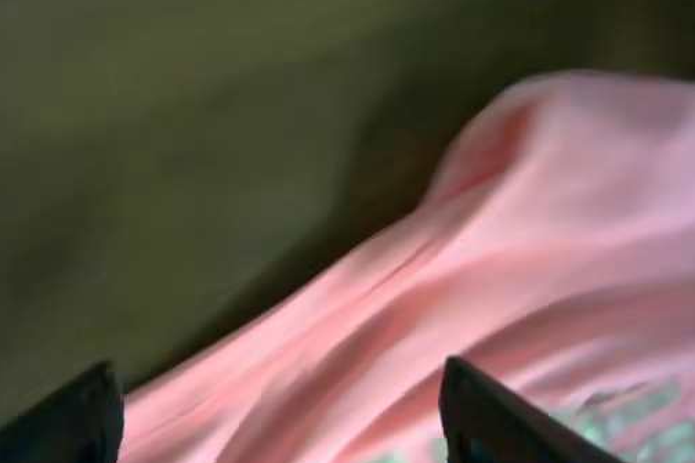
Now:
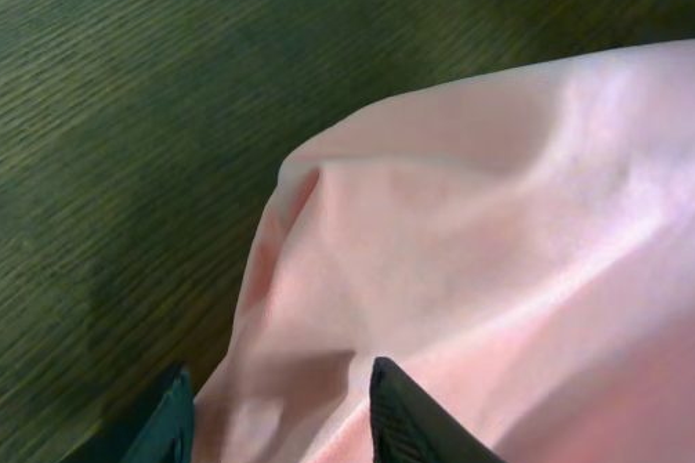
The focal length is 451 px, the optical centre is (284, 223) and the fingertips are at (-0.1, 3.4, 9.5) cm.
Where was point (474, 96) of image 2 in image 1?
[642, 94]
